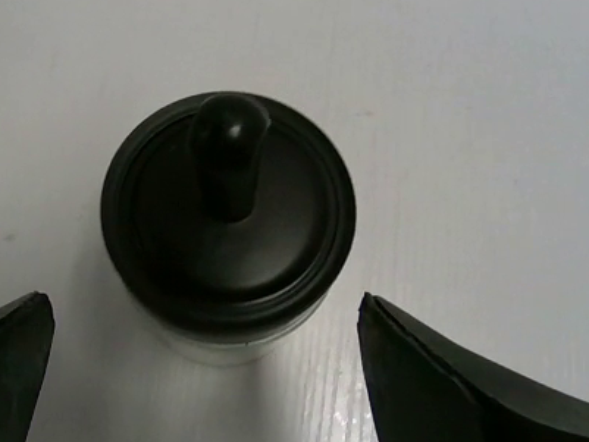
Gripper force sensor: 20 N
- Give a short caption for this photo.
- Knobbed lid between gripper fingers
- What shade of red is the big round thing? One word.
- Black
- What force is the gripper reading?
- The gripper force sensor reads 20 N.
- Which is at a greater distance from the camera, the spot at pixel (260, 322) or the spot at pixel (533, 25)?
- the spot at pixel (533, 25)
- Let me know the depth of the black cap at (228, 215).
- about 12.8 cm
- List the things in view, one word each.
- Lid, container, surface, gripper
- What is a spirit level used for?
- Checking surfaces are level
